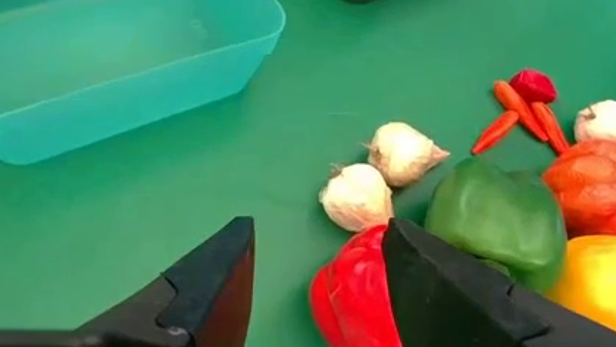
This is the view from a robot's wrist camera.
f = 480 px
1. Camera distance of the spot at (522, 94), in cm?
40.5
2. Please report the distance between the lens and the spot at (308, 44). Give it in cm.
36.7
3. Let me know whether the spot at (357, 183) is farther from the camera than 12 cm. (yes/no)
Yes.
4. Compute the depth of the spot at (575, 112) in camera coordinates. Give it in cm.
43.2
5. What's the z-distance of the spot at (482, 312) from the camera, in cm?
6.8
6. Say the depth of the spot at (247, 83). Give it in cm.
31.9
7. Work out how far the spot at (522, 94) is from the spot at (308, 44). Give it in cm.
18.3
